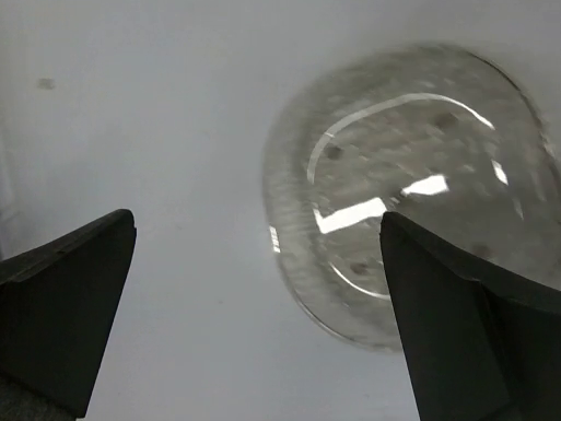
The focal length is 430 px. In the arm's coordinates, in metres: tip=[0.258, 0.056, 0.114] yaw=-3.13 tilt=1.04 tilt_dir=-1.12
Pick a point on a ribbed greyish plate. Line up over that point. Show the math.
Ribbed greyish plate: pixel (419, 131)
Spot straight below the gripper: (372, 206)
Offset right in the image ~ 0.024 m
Offset up in the image ~ 0.039 m
Image right, in the arm's axes = (cos(yaw), sin(yaw)) = (cos(-3.13), sin(-3.13)) = (-1.000, -0.012)
Image up, in the arm's axes = (-sin(yaw), cos(yaw)) = (0.012, -1.000)
Move = offset right * image right + offset up * image up = 0.024 * (-1.000, -0.012) + 0.039 * (0.012, -1.000) = (-0.024, -0.039) m
Goal = tip + move = (0.258, 0.056) + (-0.024, -0.039) = (0.234, 0.017) m
Length of the move = sqrt((-0.024)**2 + (-0.039)**2) = 0.046 m
Already lined up (within 0.02 m)? 0.046 >= 0.02, so no
